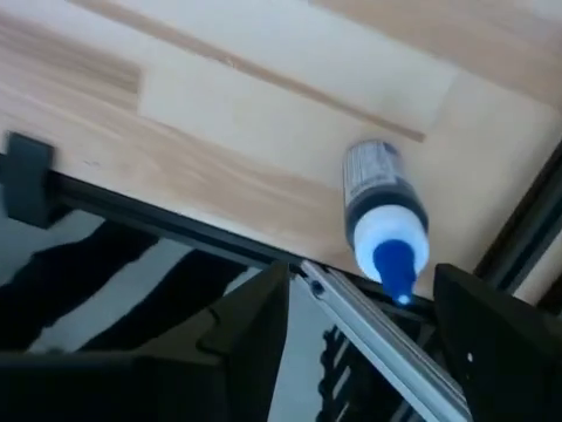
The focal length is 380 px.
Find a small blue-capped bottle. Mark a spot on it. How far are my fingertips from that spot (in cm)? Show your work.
Where the fingertips would meet: at (364, 278), depth ≈ 10.9 cm
Small blue-capped bottle: at (378, 217), depth ≈ 15.3 cm
Ahead = object depth - fingertip depth = 15.3 - 10.9 = 4.4 cm
Right of the fingertips ≈ 1.0 cm
Down from the fingertips ≈ -1.7 cm
Straight-line distance = √(ahead² + right² + down²) = √(4.4² + 1.0² + (-1.7)²) = 4.8 cm
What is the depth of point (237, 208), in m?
0.250
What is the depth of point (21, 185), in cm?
23.4
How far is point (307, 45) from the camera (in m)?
0.204
